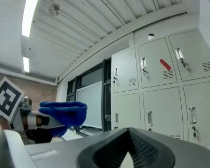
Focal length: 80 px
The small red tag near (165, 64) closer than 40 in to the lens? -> yes
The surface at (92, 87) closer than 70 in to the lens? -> no
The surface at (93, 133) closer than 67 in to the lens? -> no
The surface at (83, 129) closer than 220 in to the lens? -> yes
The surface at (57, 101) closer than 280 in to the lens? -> yes
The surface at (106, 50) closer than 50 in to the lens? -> no
